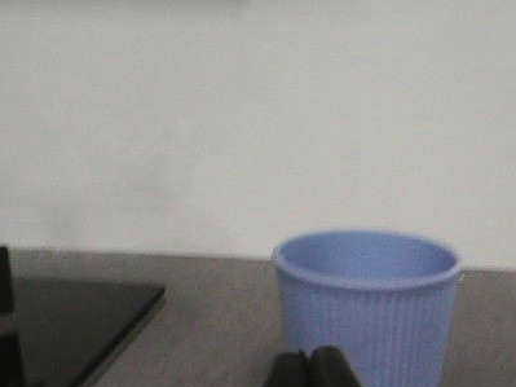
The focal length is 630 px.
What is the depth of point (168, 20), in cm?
55.8
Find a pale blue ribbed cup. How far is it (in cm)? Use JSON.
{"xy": [370, 293], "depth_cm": 23.7}
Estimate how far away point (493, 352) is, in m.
0.420
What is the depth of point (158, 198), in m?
0.596
